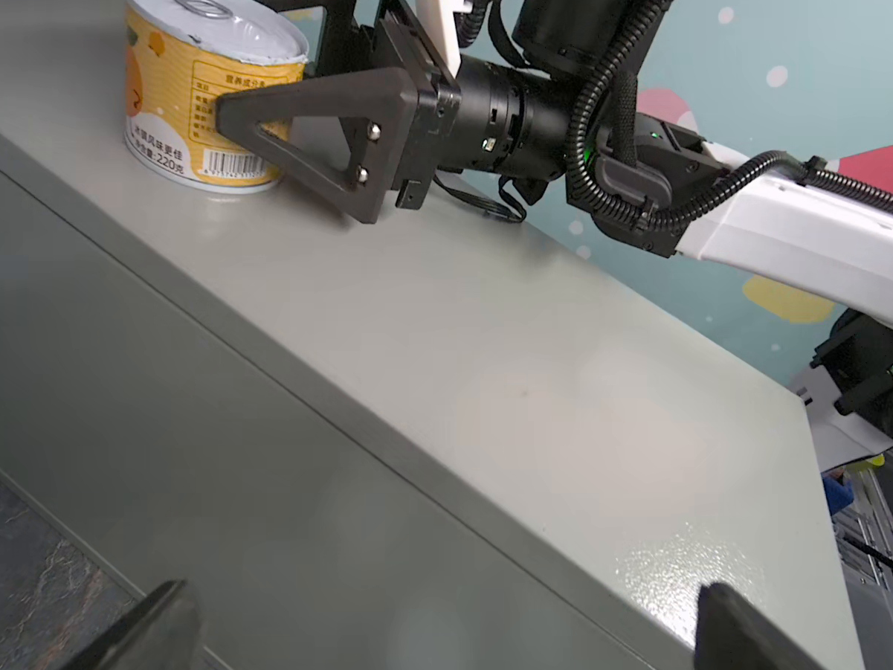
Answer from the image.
- Looking down the gripper's axis, how far ahead of the tips is the yellow can?
- about 15.9 centimetres
- From the jaws, how far left or right is the yellow can?
- 8.9 centimetres left
- In the gripper's own coordinates, how far up or down is the yellow can from its approach axis?
- 9.4 centimetres up
